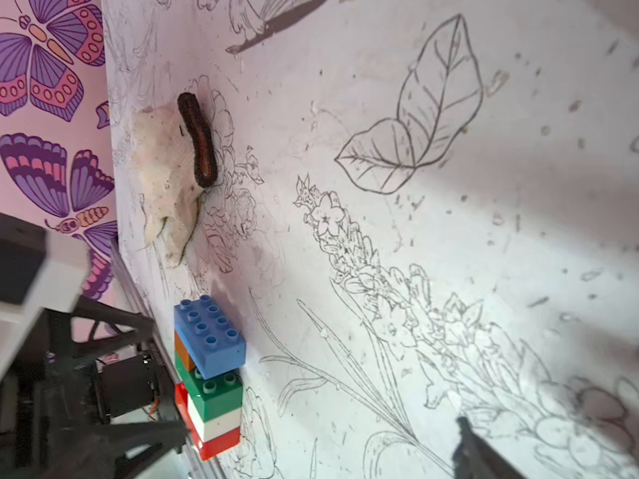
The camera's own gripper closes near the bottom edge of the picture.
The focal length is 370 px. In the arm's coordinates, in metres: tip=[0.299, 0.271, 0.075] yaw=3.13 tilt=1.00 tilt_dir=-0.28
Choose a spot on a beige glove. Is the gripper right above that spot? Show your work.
Beige glove: pixel (168, 175)
Where the gripper would land: (439, 374)
Error right in the picture ≈ -0.261 m
Error up in the picture ≈ 0.051 m
Picture right, in the arm's axes = (cos(yaw), sin(yaw)) = (cos(3.13), sin(3.13)) = (-1.000, 0.012)
Picture up, in the arm's axes = (-sin(yaw), cos(yaw)) = (-0.012, -1.000)
Move = error right × picture right + error up × picture up = -0.261 × (-1.000, 0.012) + 0.051 × (-0.012, -1.000) = (0.260, -0.054) m
Goal = tip + move = (0.299, 0.271) + (0.260, -0.054) = (0.559, 0.217) m
Distance to move = √(0.260² + (-0.054)²) = 0.266 m
Lined up (within 0.02 m)? 0.266 ≥ 0.02, so no
